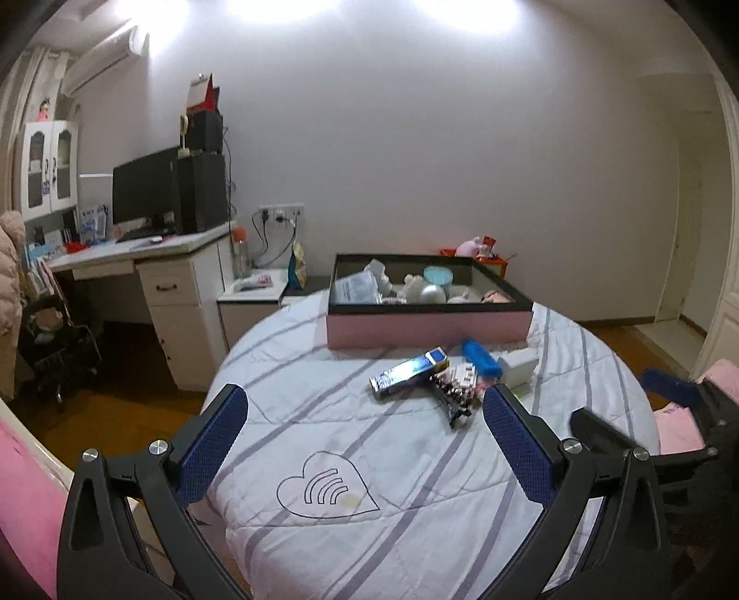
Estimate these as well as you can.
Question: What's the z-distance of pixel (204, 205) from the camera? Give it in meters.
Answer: Around 1.061 m.

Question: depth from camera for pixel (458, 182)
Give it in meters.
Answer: Around 1.348 m.

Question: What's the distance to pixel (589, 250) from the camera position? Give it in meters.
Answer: Around 1.519 m.

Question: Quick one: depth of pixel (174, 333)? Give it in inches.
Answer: Around 40.8 in.

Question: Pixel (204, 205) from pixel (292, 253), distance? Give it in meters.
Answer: Around 0.479 m.

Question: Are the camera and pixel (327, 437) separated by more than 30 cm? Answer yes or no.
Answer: No.

